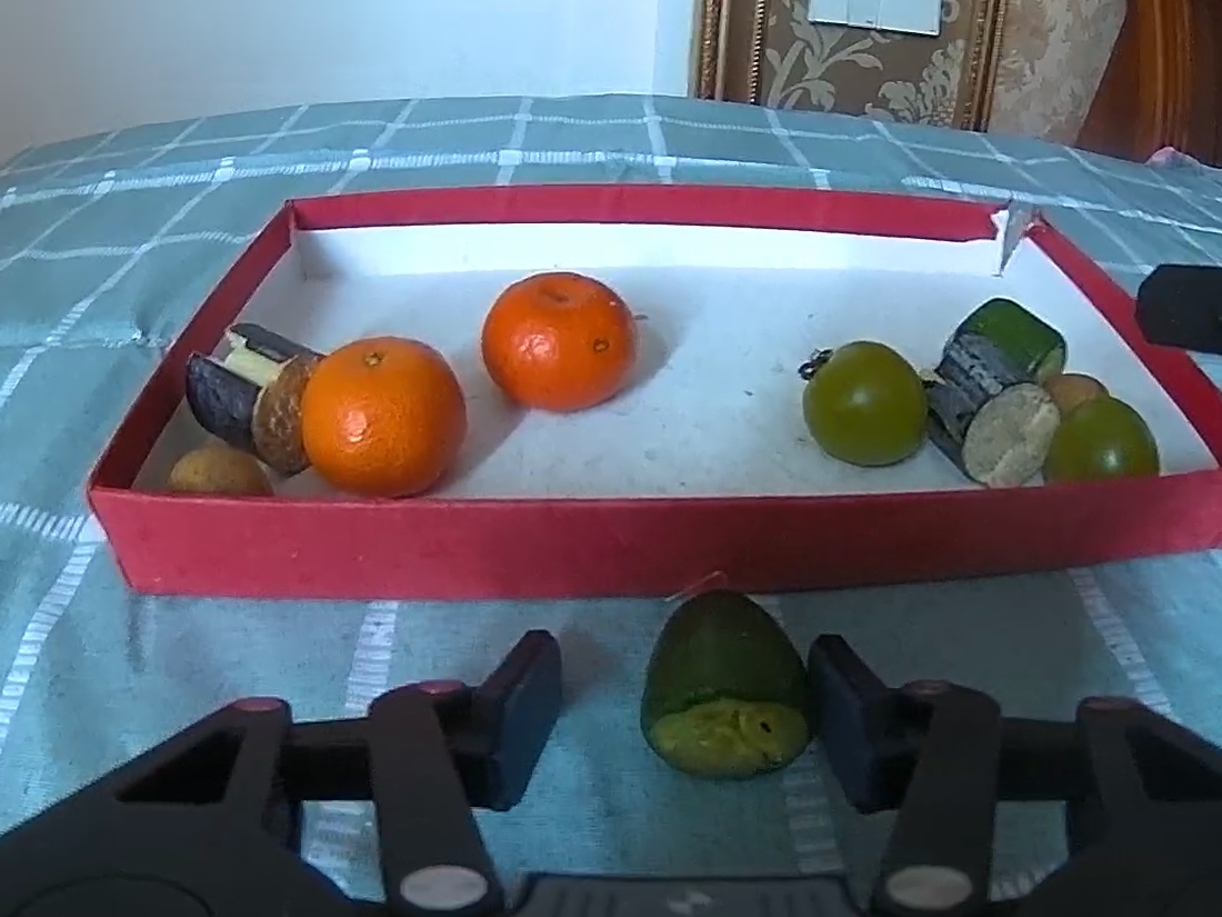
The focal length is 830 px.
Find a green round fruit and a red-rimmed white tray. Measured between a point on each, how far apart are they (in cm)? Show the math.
Green round fruit: pixel (861, 395), depth ≈ 21.9 cm
Red-rimmed white tray: pixel (823, 259), depth ≈ 33.5 cm
Difference across the image ≈ 6.5 cm
Depth difference = 33.5 − 21.9 = 11.6 cm
Straight-line distance = √(difference across the image² + depth difference²) = √(6.5² + 11.6²) = 13.3 cm
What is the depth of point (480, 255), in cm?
31.4
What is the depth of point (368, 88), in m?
0.74
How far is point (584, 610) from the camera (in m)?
0.18
